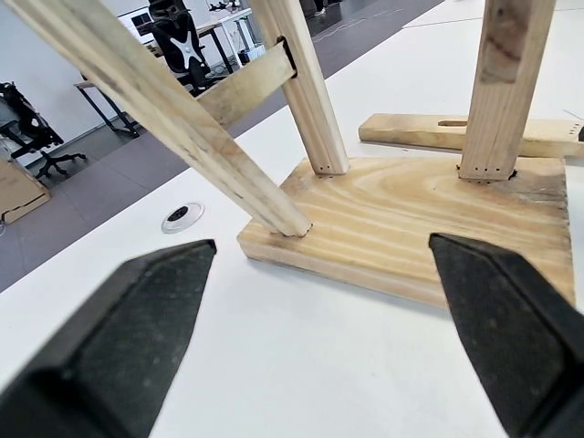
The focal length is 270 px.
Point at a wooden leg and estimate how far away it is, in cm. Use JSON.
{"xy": [278, 17], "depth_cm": 19.2}
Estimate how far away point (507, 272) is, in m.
0.062
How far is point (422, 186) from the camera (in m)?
0.226
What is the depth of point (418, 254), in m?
0.181
